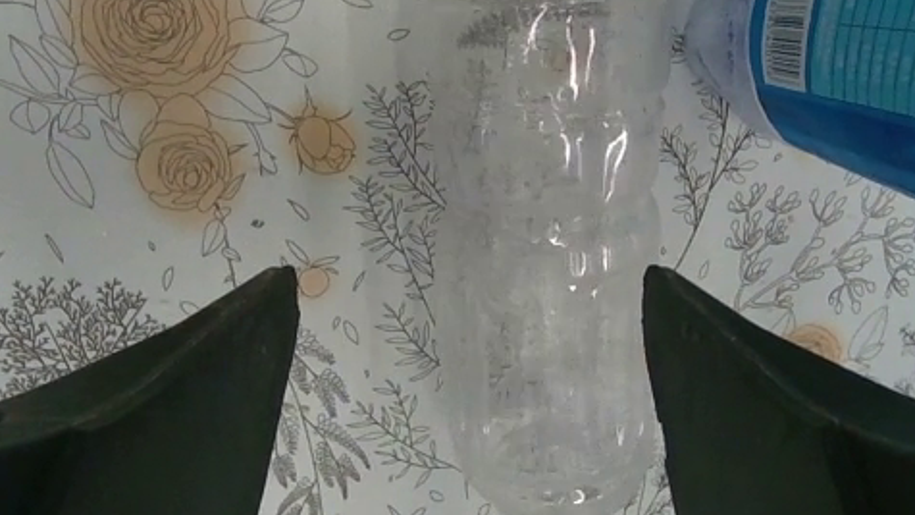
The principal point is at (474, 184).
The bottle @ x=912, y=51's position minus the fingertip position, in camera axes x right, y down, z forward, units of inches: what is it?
[3.6, -1.8, 0.2]
